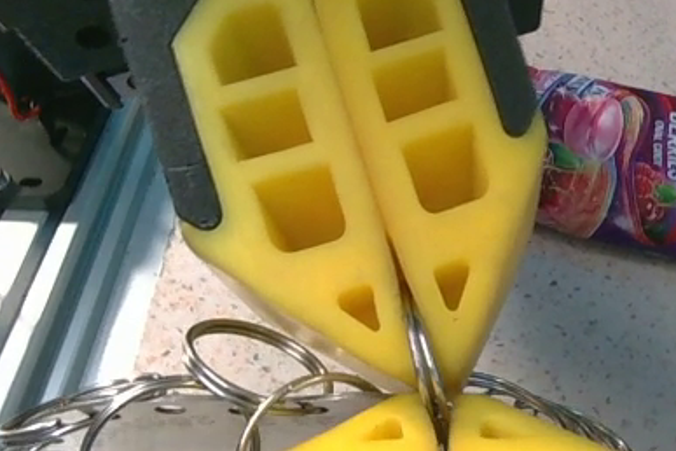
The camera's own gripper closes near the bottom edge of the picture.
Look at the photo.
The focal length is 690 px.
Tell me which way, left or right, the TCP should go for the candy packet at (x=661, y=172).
Right

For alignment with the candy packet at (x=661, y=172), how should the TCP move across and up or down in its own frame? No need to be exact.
12 cm to the right, 8 cm down

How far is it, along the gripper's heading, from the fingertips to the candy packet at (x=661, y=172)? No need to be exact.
26 cm

